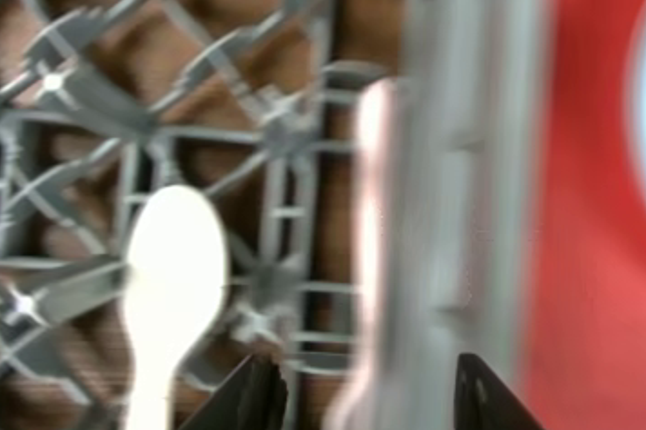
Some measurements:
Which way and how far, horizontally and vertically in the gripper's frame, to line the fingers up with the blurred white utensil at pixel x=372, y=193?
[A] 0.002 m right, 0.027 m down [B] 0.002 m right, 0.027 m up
[A]
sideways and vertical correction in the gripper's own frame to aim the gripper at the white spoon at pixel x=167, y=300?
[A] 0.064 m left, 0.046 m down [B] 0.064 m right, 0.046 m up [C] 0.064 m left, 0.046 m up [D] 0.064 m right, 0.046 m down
[A]
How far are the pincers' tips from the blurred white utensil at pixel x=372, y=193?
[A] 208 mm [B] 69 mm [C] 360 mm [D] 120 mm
[D]
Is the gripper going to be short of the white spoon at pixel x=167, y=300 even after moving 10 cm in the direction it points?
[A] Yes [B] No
[B]
